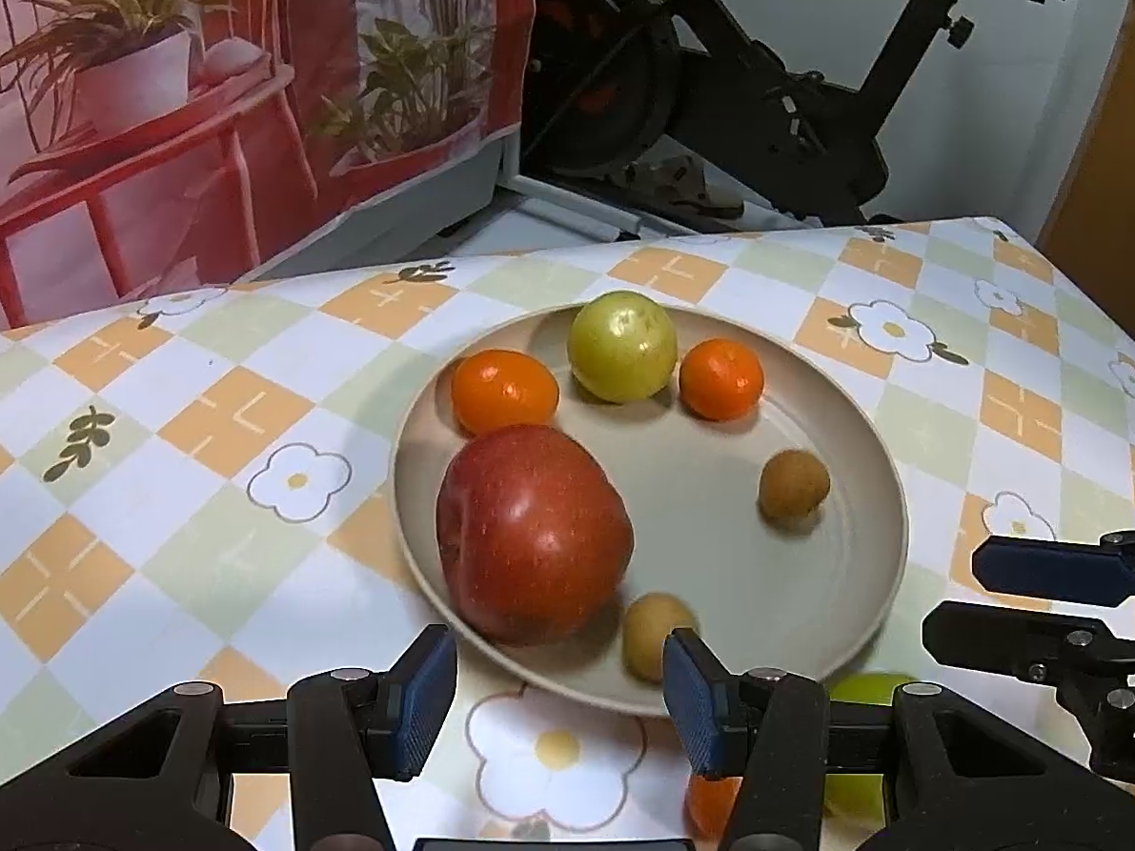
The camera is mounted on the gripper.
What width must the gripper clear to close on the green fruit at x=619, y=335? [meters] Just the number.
0.047
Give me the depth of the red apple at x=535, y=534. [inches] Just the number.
8.0
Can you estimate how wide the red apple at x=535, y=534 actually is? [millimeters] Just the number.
58
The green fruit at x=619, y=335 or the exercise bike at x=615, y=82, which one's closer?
green fruit
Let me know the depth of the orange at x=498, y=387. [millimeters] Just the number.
274
